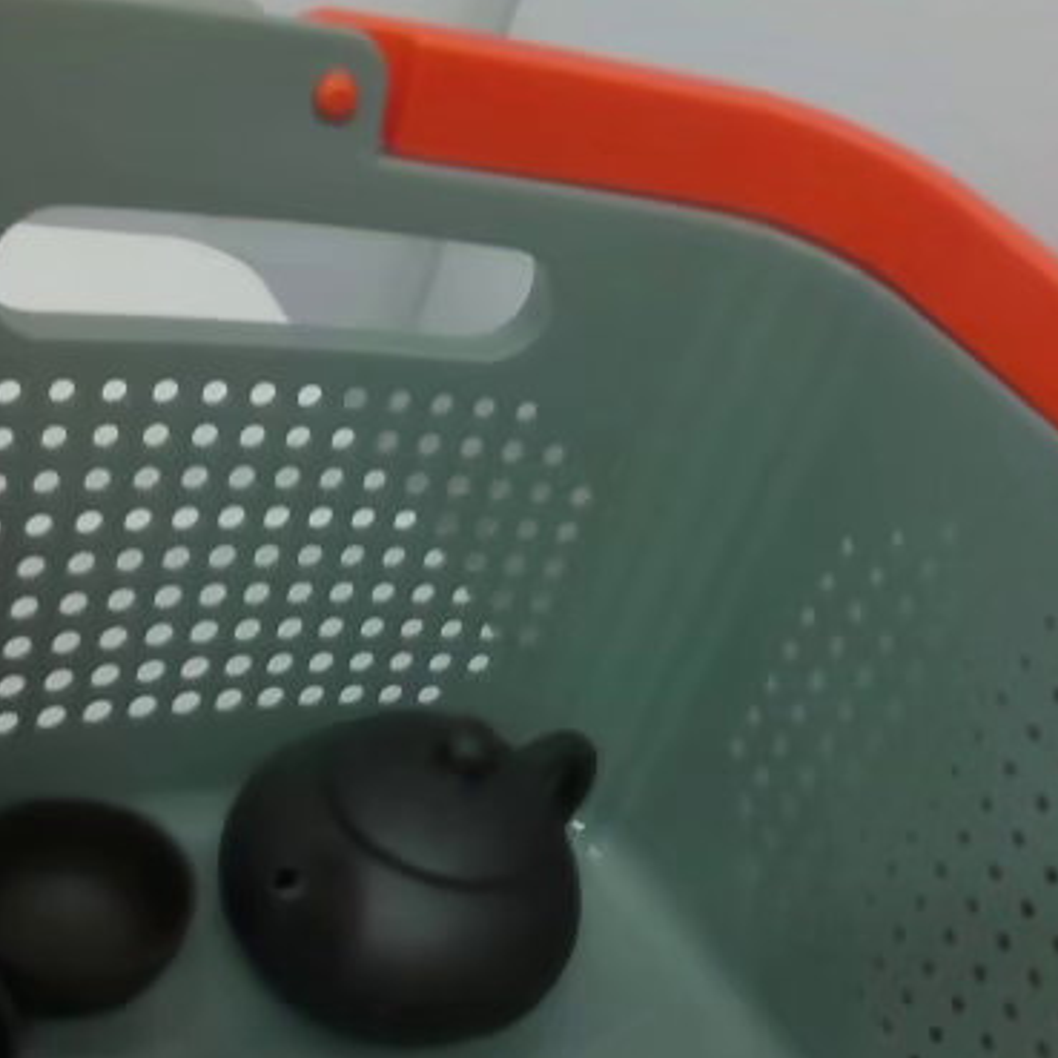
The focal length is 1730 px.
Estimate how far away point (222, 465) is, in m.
0.35
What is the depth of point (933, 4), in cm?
42.3
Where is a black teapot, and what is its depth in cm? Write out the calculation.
Pixel: (397, 855)
Edges: (218, 856), (578, 896)
Size in pixels = √((578 - 218)² + (896 - 856)²) = 362 px
Real size ≈ 7.8 cm
Depth = focal length · real size / size in pixels = 1730 · 7.8 / 362 = 37.3 cm
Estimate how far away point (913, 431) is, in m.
0.37
